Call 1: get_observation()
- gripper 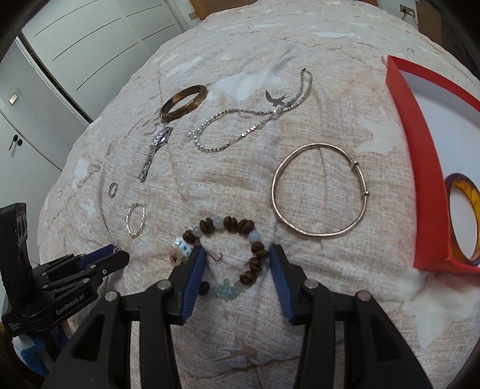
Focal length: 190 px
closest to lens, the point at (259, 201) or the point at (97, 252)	The point at (259, 201).
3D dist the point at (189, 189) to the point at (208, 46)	0.502 m.
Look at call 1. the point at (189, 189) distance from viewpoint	0.147 m.
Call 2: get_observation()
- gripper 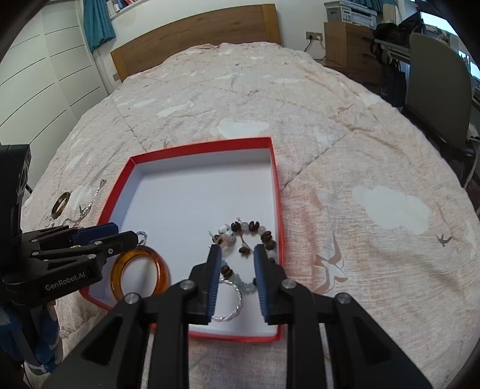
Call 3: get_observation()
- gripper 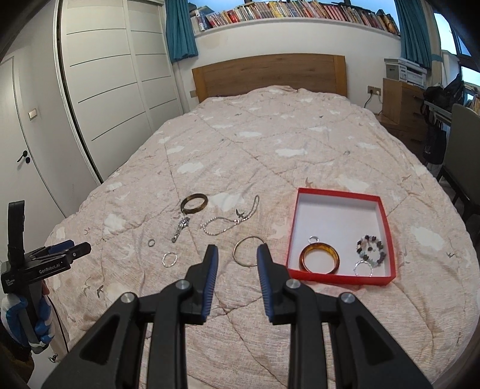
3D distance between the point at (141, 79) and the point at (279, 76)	1.287 m.
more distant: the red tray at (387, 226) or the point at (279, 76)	The point at (279, 76).
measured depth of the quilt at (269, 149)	0.675 m.
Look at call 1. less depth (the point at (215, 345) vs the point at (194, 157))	The point at (215, 345).
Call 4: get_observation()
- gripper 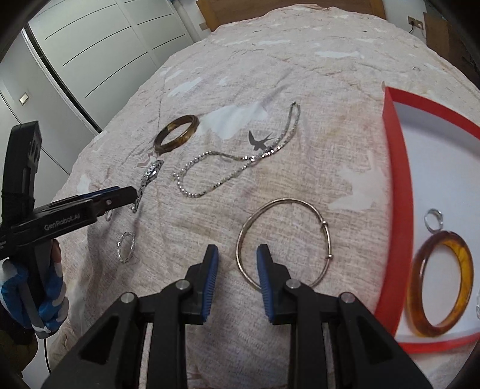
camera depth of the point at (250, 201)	0.141 m.
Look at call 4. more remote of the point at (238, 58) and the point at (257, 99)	The point at (238, 58).
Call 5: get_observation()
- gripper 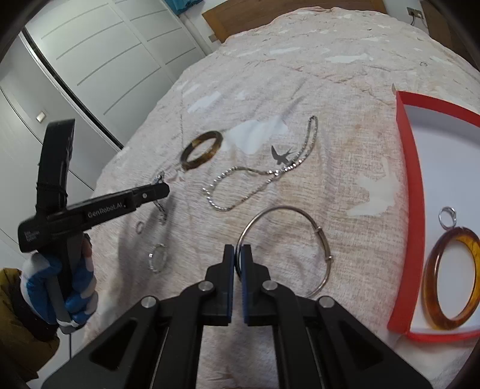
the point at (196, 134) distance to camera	0.305 m.
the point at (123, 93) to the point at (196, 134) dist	1.068 m.
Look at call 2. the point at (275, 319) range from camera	0.066 m.
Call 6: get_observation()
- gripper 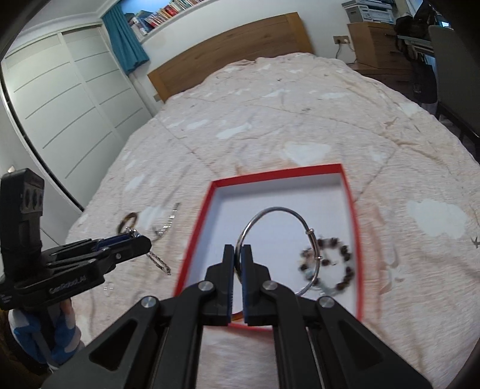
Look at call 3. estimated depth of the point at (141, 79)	1.208 m.
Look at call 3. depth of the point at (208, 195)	0.497 m.
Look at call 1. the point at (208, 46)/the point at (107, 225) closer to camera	The point at (107, 225).
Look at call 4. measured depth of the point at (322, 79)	0.204 m.
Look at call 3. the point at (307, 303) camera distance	0.064 m.
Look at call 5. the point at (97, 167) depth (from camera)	1.095 m.
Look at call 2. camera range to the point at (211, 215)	0.202 m.
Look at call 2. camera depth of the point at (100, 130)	0.515 m.
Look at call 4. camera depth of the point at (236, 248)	0.127 m.
